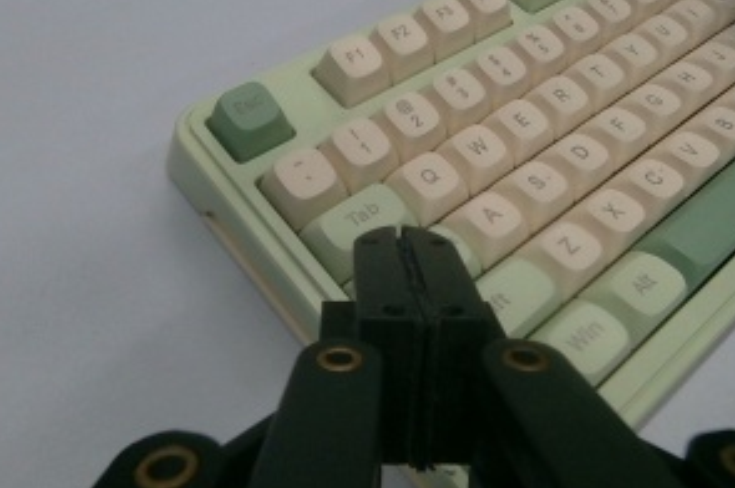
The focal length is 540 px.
[request] Does the width of the green Esc key fall short of 0.04 m? Return a boolean.
[reply] True
[request] The keyboard at pixel (596, 115) is fixed in place; which horizontal direction should the green space bar be shifted to reach it?
[reply] Left
[request] The green space bar won't move. To reach it, does the green Esc key go up or down in the image?
[reply] Down
[request] Which side of the green space bar is the green Esc key on in the image, left or right?
[reply] Left
[request] Which way in the image, up or down, should the robot move the green space bar to put it at the keyboard at pixel (596, 115)?
[reply] Up
